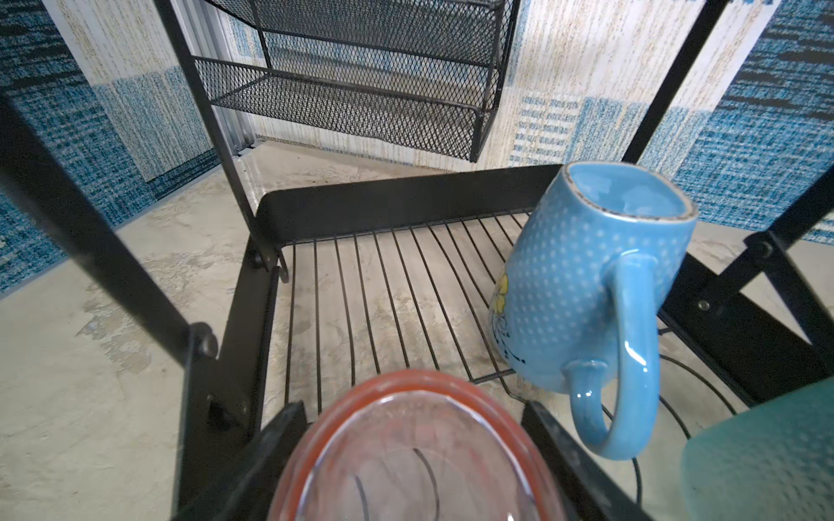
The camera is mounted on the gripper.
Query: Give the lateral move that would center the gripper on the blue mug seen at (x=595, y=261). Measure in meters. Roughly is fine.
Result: Right: 0.08m
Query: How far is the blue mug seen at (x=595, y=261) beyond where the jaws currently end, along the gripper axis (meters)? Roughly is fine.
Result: Approx. 0.05m
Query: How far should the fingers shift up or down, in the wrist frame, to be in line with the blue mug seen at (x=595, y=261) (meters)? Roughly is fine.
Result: Up: 0.03m
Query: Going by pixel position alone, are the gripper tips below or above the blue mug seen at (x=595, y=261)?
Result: Below
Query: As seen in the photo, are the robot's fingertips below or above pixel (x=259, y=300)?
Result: Below
